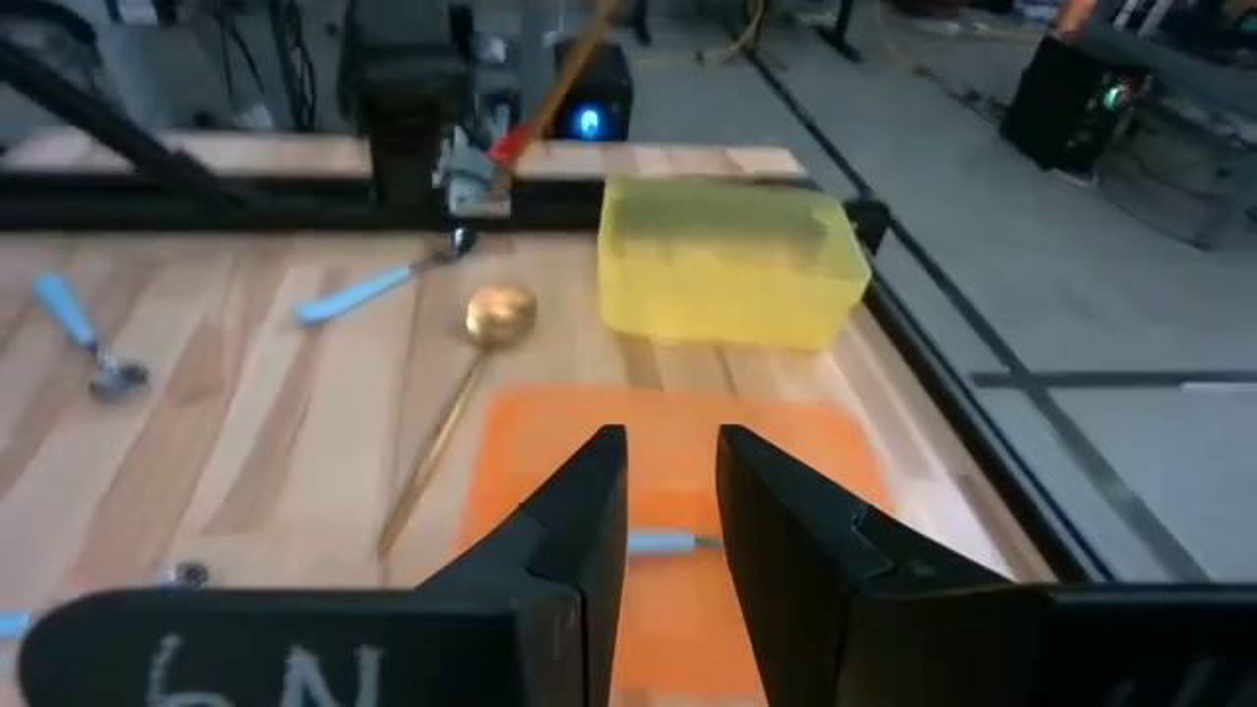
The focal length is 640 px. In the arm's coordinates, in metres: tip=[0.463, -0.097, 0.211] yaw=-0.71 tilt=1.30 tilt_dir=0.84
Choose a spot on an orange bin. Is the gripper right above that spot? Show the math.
Orange bin: at (668, 442)
Where the gripper would land: below the picture
Offset right in the picture: about 0.029 m
Offset up in the picture: about 0.179 m
Picture right, in the arm's axes = (cos(yaw), sin(yaw)) = (cos(-0.71), sin(-0.71)) = (0.758, -0.652)
Picture up, in the arm's axes = (-sin(yaw), cos(yaw)) = (0.652, 0.758)
Move = offset right * picture right + offset up * picture up = 0.029 * (0.758, -0.652) + 0.179 * (0.652, 0.758) = (0.139, 0.117) m
Target = tip + move = (0.463, -0.097) + (0.139, 0.117) = (0.602, 0.020) m
Length of the move = sqrt(0.139^2 + 0.117^2) = 0.182 m
Lined up (within 0.02 m)? 0.182 >= 0.02, so no
